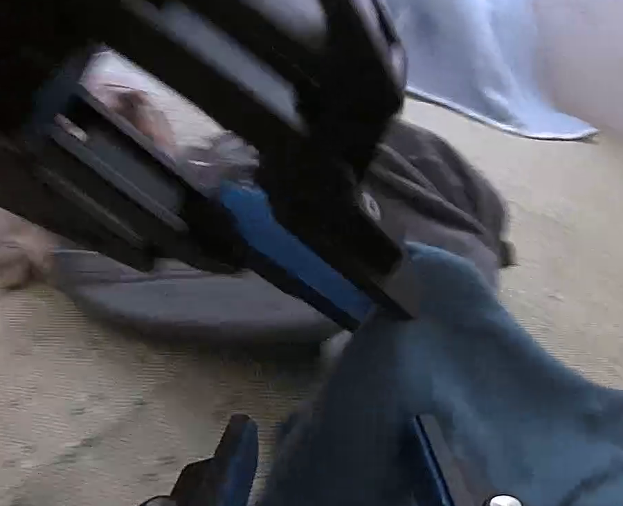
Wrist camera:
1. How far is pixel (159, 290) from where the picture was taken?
9.0 in
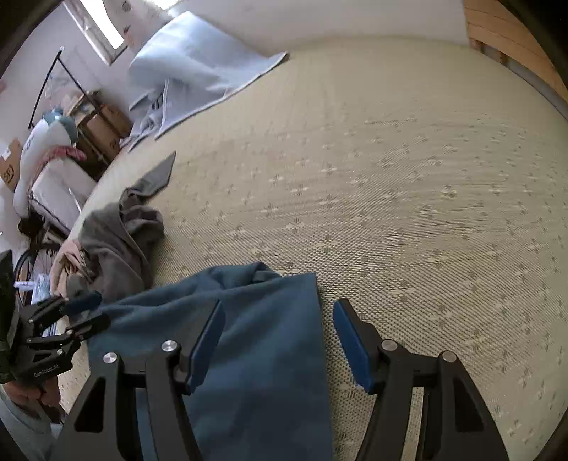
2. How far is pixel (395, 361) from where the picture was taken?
2.6 in
